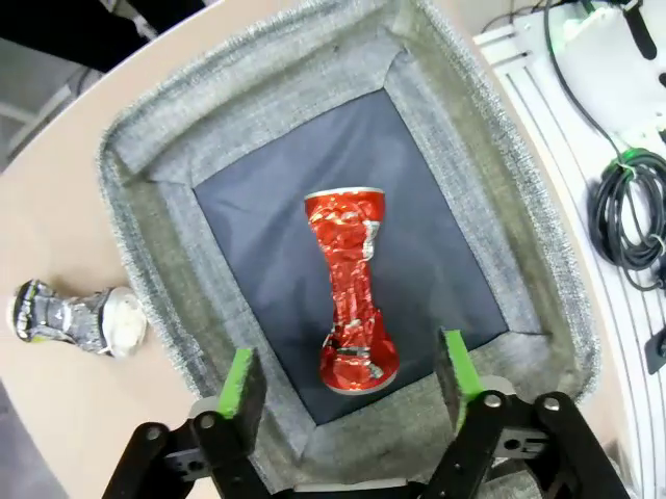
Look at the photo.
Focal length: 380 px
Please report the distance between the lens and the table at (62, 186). The table at (62, 186) sits about 28.3 cm away.
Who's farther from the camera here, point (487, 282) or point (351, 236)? Point (487, 282) lies farther out.
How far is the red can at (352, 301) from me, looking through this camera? 21.9 cm from the camera.
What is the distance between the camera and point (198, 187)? I'd say 26.6 cm.
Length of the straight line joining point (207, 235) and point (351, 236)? roughly 11.4 cm
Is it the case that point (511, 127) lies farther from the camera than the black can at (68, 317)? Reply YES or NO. NO
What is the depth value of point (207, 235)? It's 26.5 cm away.
